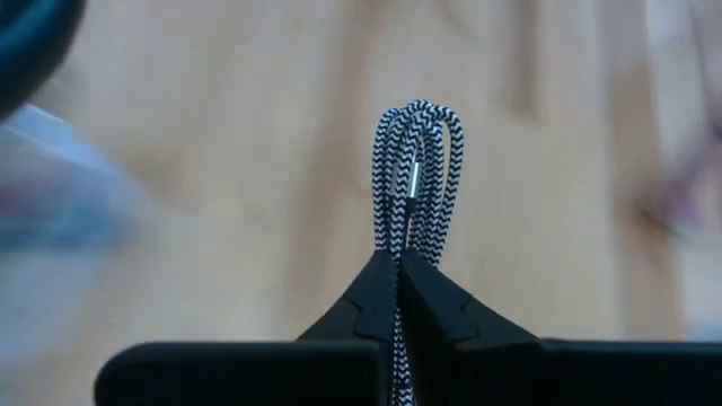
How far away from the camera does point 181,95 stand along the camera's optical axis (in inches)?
10.43

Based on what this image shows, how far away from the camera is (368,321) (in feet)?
0.211

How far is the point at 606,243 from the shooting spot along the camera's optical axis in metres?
0.234

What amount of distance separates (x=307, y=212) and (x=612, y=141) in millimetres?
220

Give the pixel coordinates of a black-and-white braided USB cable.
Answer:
[420,158]

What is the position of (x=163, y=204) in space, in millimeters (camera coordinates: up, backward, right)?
(2, -238, -131)

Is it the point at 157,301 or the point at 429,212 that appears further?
the point at 157,301

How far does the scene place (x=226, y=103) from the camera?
263 mm

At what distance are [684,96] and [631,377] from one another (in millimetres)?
333

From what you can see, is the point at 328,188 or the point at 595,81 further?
the point at 595,81

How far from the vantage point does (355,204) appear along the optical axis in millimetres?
240

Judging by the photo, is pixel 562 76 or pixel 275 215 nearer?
pixel 275 215

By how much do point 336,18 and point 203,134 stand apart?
139 millimetres

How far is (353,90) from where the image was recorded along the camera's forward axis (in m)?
0.268

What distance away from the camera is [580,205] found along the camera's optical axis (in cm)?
24.2

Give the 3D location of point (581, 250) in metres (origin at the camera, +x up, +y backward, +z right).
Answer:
(-0.028, -0.232, 0.139)

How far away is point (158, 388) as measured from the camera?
1.43 inches
